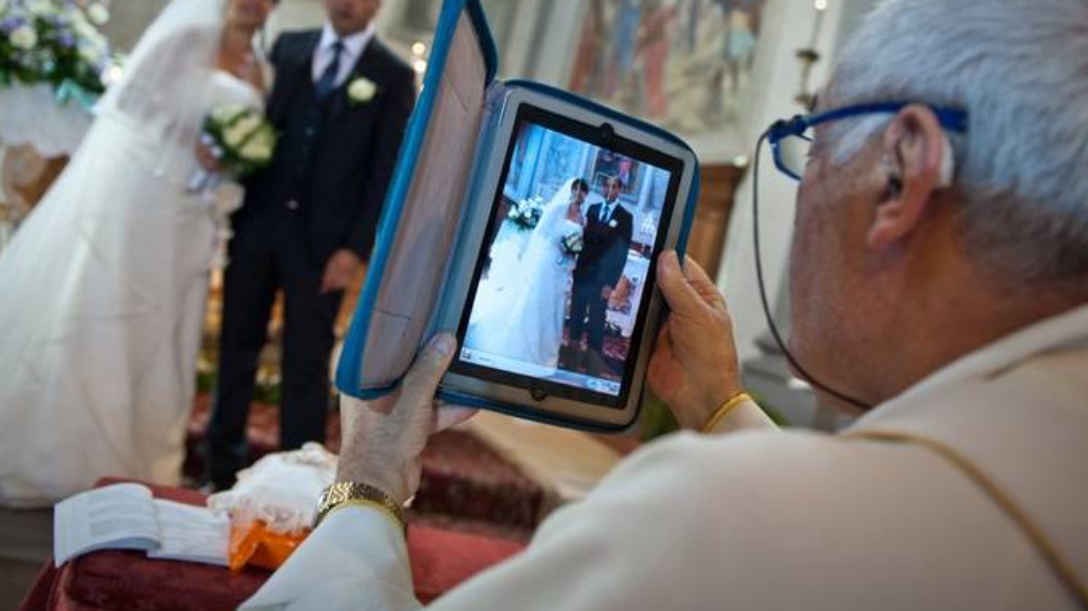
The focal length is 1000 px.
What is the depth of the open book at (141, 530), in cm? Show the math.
Edges: (53, 525), (228, 524)
True size: about 31.1 cm
Apparent size = sqrt((228 - 53)^2 + (525 - 524)^2) = 175 px
Depth = focal length * true size / apparent size = 1000 * 31.1 / 175 = 177.7 cm
